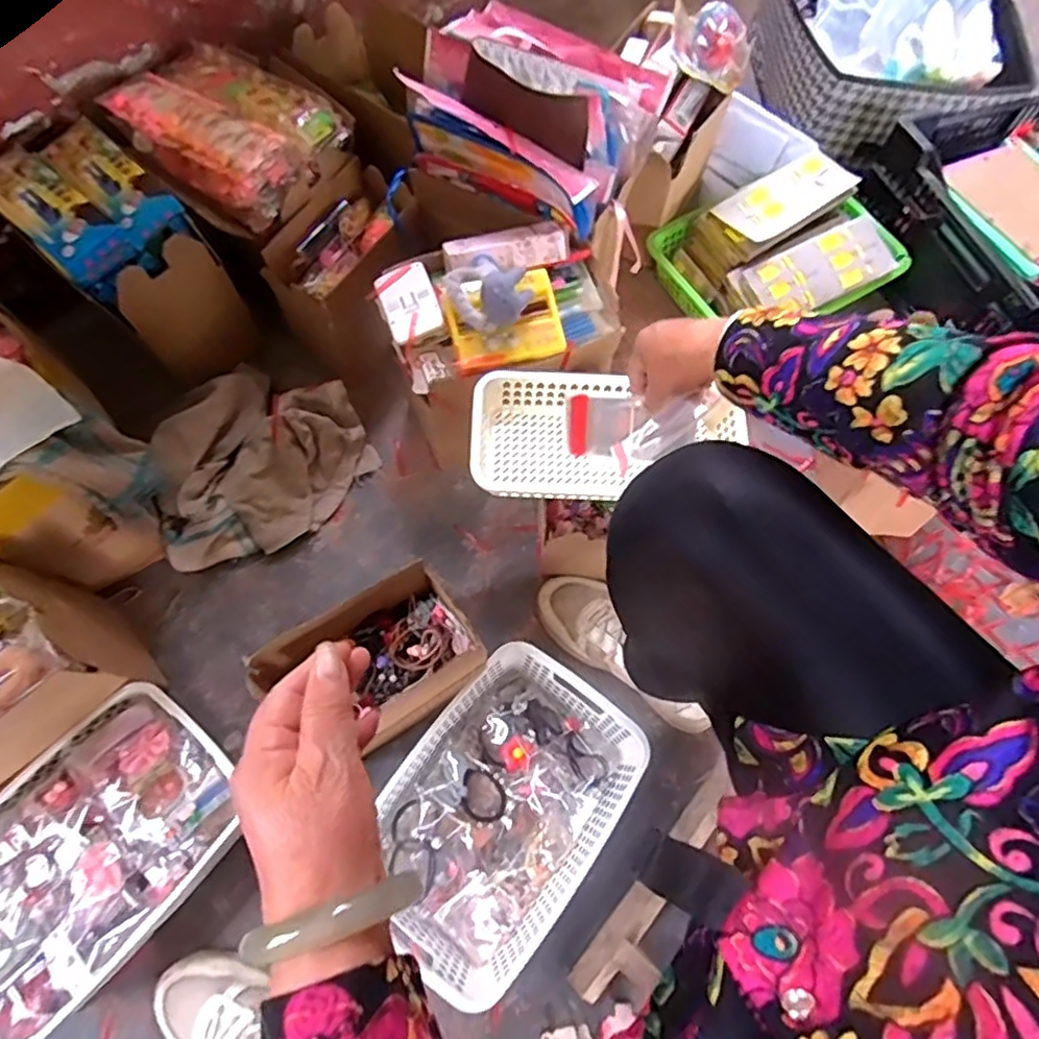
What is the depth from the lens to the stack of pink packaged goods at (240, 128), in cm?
79.9
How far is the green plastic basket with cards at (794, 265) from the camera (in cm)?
92.7
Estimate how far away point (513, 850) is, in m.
0.64
